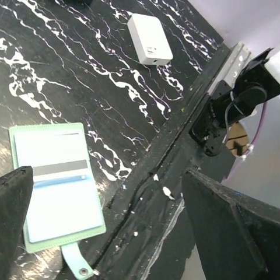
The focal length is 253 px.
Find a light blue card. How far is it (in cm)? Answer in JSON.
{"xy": [57, 192], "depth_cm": 32.2}
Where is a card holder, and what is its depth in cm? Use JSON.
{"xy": [45, 128], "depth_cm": 34.7}
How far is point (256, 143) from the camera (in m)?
0.566
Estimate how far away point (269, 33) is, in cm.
63.2
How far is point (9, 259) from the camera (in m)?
0.115
